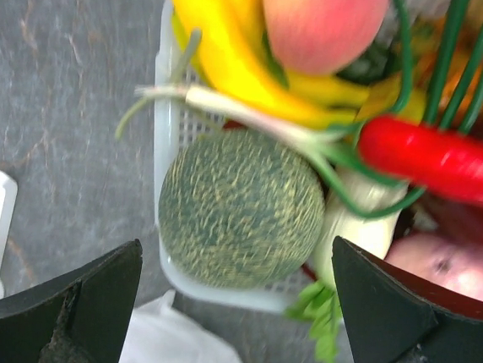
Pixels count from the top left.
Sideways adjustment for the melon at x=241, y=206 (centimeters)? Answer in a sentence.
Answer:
Laterally, the melon at x=241, y=206 lies away from the gripper tips by 0.3 cm right.
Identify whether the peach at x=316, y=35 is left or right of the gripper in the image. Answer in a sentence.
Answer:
To reach the peach at x=316, y=35, the hand has to go right.
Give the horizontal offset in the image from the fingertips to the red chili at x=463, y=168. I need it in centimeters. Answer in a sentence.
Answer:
With respect to the gripper tips, the lateral displacement of the red chili at x=463, y=168 is 11.3 cm right.
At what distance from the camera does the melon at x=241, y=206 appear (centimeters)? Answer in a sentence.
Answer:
In camera coordinates, the melon at x=241, y=206 has a depth of 19.4 cm.
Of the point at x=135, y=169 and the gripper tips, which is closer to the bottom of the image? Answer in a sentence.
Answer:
The gripper tips are nearer the bottom of the image than the point at x=135, y=169.
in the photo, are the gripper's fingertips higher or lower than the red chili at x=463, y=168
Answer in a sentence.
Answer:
The gripper's fingertips are lower in the photo.
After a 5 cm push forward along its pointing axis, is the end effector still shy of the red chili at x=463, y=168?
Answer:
No.
